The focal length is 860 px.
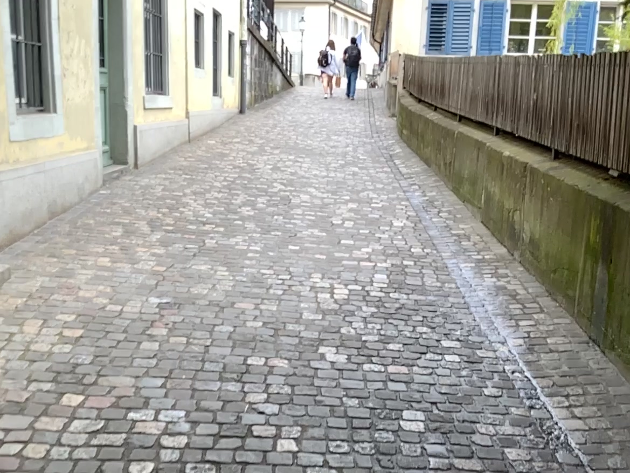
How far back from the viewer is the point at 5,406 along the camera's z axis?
317cm

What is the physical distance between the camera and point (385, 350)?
159 inches

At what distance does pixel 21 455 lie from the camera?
2.82m

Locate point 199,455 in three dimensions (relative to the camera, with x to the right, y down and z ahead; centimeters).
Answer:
(-40, 75, 290)

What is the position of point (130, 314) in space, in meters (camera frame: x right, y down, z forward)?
(-0.92, 0.39, 4.29)

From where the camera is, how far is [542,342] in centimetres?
425

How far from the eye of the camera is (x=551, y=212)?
4.97 m

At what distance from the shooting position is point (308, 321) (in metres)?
4.36

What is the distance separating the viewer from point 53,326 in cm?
404

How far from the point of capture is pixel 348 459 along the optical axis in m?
2.93

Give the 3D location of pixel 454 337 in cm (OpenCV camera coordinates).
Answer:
(69, 51, 425)

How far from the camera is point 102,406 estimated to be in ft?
10.6
